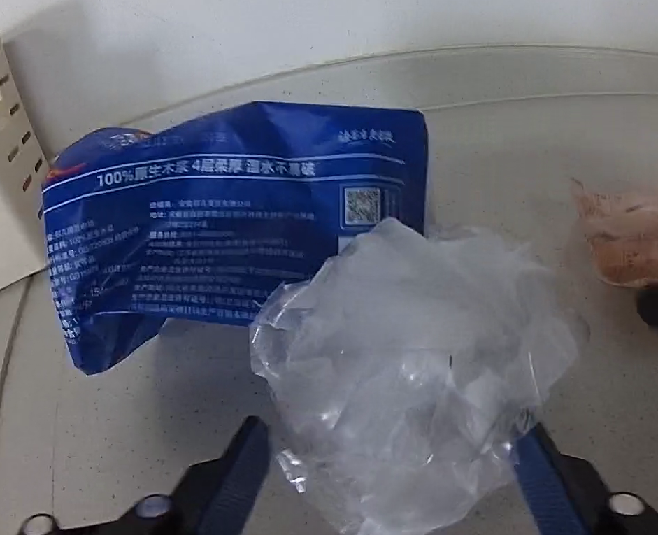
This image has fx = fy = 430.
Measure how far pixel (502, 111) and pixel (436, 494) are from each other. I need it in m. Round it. I'd say 0.33 m.
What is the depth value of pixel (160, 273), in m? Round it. 0.13 m.
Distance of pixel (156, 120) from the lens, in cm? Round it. Somewhere near 30 cm.
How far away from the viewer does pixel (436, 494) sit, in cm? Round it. That's 10 cm.
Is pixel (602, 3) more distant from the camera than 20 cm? Yes
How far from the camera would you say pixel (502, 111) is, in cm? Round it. About 33 cm from the camera.
